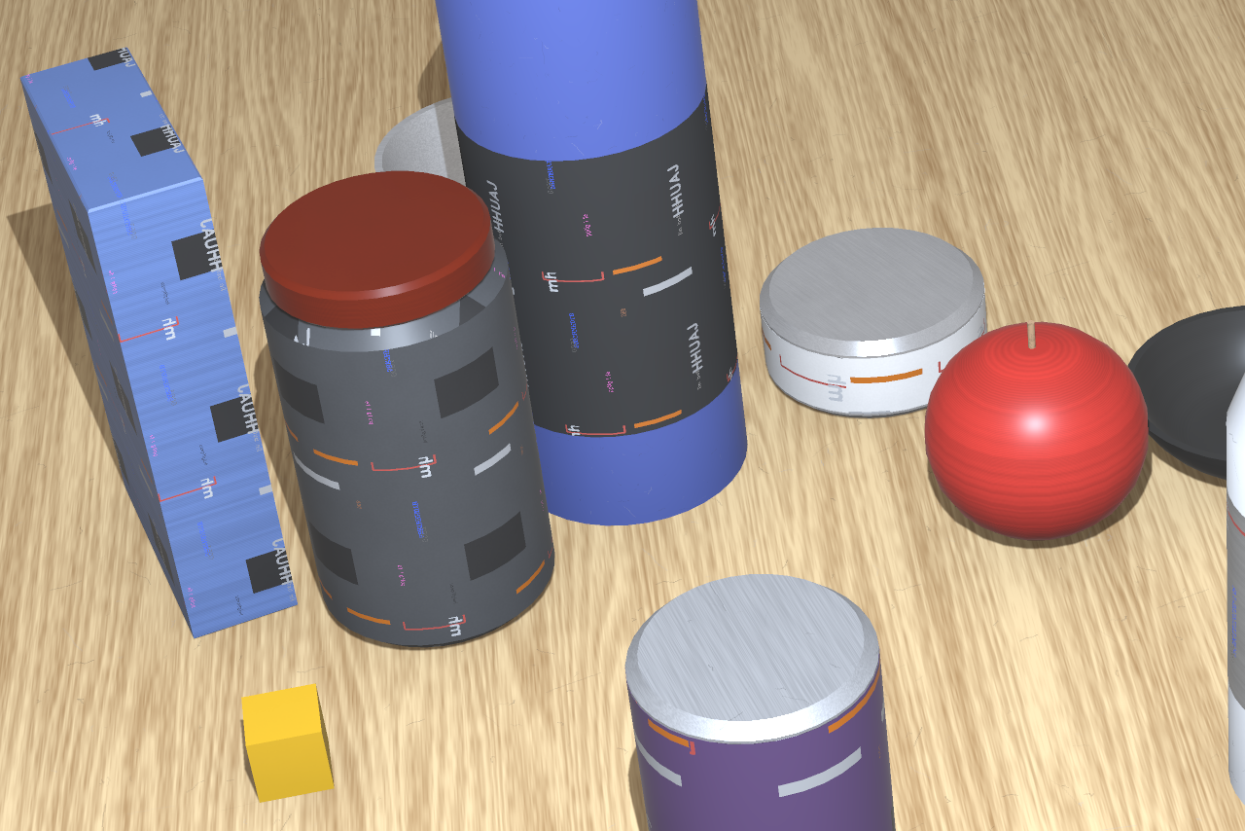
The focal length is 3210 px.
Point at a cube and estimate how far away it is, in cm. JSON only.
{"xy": [287, 742], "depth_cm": 105.2}
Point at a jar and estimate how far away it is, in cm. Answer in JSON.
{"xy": [407, 407], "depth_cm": 105.4}
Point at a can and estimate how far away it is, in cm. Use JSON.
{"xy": [870, 319], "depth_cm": 119.1}
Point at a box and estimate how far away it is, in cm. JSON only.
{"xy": [161, 338], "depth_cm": 106.9}
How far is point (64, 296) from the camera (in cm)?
133.5
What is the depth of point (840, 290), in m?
1.21
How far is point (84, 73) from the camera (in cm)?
111.0
